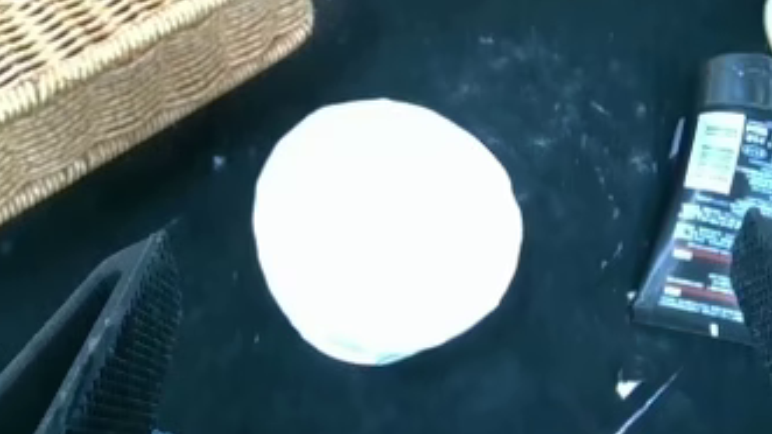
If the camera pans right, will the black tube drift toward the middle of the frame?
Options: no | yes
yes

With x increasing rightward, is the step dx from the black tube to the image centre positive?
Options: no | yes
no

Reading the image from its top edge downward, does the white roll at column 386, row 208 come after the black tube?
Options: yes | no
yes

